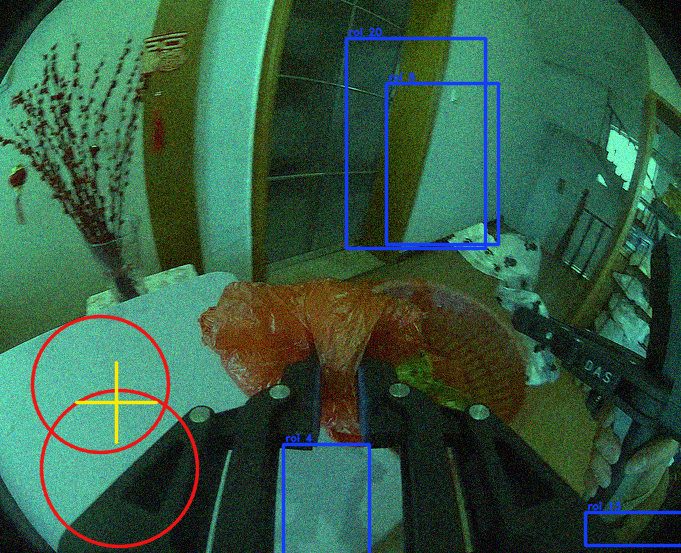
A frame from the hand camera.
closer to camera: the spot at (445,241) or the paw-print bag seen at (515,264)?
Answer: It looks like the paw-print bag seen at (515,264) is nearer.
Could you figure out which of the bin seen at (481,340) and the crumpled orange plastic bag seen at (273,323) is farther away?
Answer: My answer is the bin.
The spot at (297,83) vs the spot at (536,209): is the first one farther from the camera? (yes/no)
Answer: no
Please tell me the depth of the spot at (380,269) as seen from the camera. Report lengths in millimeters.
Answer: Depth: 1713 millimetres.
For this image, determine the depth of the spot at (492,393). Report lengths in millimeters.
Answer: Its depth is about 327 millimetres.
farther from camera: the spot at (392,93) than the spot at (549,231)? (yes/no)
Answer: no
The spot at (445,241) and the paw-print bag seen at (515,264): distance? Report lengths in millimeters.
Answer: roughly 2247 millimetres
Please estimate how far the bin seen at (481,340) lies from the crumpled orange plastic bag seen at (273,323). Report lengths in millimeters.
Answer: Just about 392 millimetres.
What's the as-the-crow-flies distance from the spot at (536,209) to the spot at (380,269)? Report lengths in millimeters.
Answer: About 4156 millimetres, straight-line.
